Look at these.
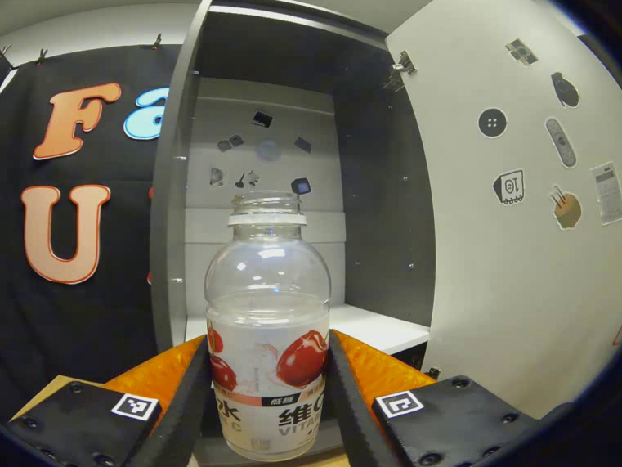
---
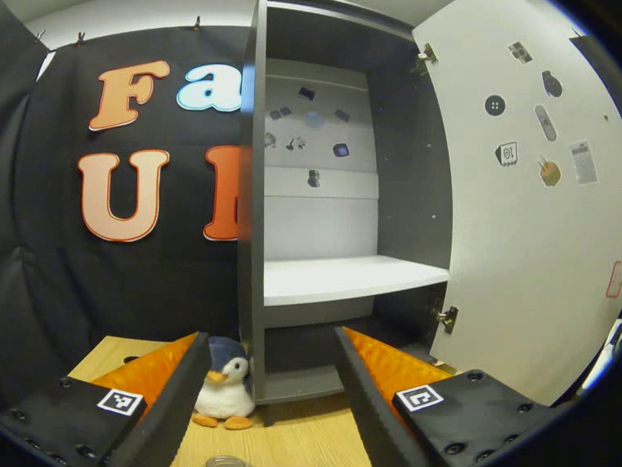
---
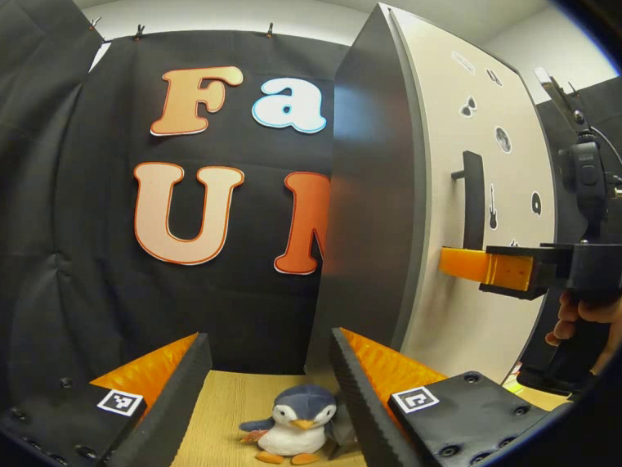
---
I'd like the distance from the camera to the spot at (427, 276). 0.256 meters.
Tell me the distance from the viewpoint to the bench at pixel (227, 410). 0.453 meters.
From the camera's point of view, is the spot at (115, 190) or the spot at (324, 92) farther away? The spot at (324, 92).
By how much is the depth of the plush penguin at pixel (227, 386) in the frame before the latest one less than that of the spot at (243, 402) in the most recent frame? 0.146 meters.
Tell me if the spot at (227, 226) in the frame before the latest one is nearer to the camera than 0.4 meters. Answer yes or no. No.
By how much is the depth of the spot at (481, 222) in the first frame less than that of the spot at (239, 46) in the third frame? 0.411 meters.
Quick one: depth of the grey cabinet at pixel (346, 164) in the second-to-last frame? 0.624 meters.
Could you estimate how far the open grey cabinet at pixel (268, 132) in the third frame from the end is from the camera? 0.530 meters.
